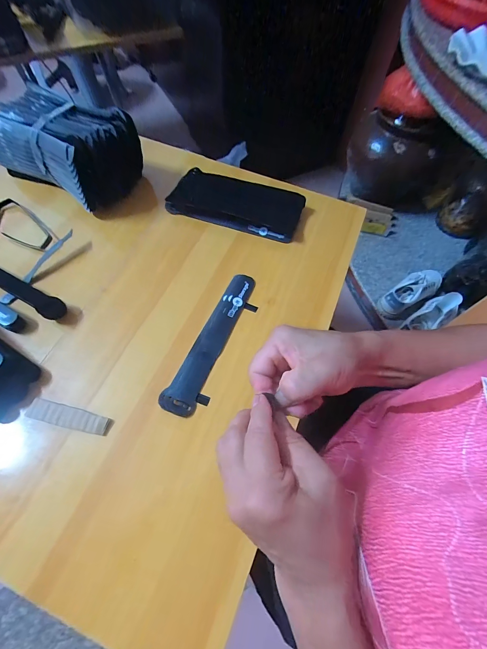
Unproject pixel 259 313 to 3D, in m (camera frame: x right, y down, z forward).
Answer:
(0.020, -0.014, 0.378)

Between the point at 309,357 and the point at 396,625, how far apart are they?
0.154 m

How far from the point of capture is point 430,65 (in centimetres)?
55.7

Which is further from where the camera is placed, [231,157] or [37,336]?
[231,157]

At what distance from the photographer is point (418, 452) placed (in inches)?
7.63

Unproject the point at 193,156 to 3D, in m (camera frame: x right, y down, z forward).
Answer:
(-0.089, -0.297, 0.511)

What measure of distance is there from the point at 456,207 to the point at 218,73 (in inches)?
37.04

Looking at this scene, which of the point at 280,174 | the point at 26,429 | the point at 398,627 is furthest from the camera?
the point at 280,174

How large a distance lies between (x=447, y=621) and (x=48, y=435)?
1.120 ft

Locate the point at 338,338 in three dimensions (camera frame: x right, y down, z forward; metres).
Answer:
(0.077, 0.011, 0.235)

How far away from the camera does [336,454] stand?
0.318m

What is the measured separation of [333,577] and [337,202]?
0.461 meters

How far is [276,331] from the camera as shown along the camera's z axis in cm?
25.3

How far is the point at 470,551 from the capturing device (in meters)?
0.147

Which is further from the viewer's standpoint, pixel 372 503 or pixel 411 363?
pixel 411 363

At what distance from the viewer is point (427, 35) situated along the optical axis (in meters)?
0.564

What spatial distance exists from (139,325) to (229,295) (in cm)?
12.4

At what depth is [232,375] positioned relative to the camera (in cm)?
33.5

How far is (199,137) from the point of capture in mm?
1332

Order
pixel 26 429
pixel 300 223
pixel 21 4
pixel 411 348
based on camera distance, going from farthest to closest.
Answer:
pixel 21 4 > pixel 300 223 > pixel 26 429 > pixel 411 348

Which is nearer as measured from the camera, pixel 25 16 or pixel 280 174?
pixel 25 16

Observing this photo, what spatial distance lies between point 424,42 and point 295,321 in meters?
0.641

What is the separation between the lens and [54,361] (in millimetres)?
338
